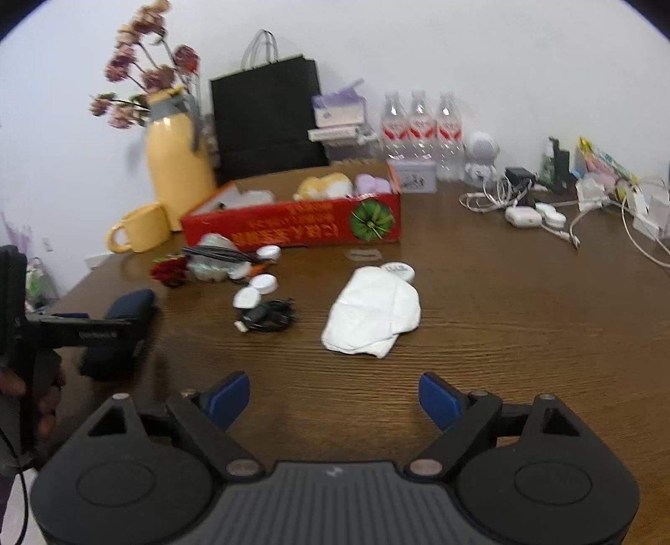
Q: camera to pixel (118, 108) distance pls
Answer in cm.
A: 49.2 centimeters
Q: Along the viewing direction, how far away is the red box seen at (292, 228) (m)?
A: 0.409 meters
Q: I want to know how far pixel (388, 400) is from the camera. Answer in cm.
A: 21.1 centimeters
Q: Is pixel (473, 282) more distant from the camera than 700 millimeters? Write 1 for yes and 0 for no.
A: 0
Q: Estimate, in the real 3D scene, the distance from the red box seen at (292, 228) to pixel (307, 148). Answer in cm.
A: 30.5 centimeters
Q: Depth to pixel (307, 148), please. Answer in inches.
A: 24.0 inches
